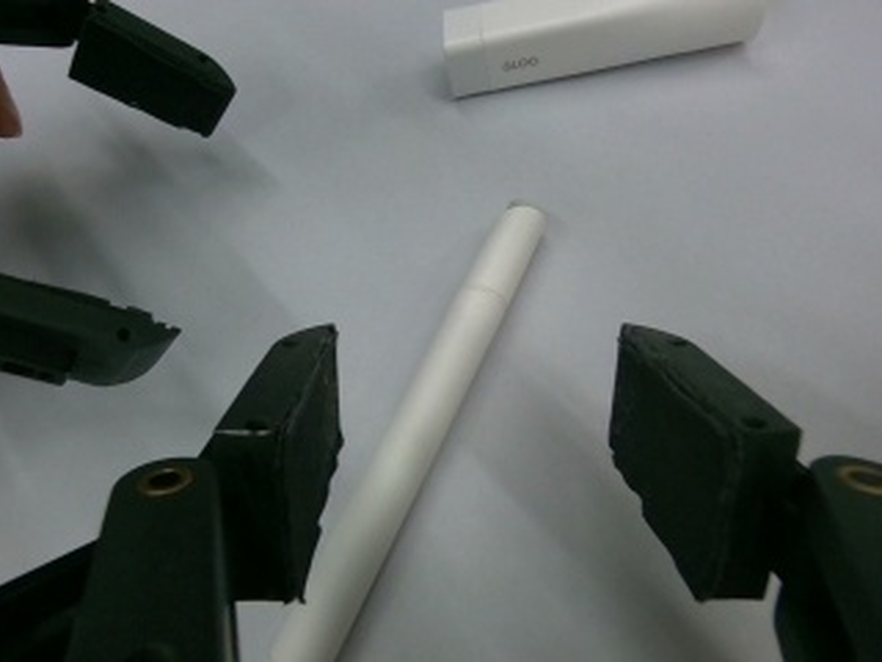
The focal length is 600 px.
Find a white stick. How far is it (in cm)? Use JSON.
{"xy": [351, 555], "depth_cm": 12.6}
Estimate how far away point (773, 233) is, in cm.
14.5
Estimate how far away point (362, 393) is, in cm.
14.9
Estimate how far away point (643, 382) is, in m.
0.09
